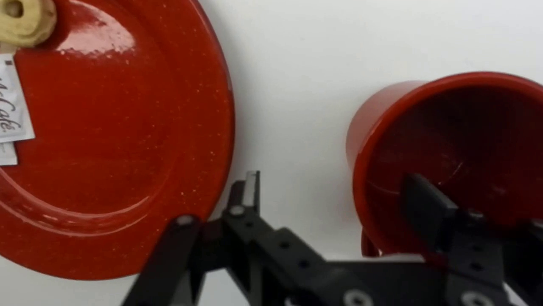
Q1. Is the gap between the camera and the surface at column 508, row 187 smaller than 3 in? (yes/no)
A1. No

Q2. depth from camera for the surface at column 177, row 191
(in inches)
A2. Somewhere near 8.8 in.

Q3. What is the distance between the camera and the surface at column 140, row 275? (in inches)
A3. It's about 3.4 in away.

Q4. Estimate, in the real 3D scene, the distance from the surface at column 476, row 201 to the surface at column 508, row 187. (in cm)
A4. Approximately 2.0 cm.

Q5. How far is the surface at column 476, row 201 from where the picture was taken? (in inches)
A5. Looks like 7.2 in.

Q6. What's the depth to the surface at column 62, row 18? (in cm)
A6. About 21.4 cm from the camera.

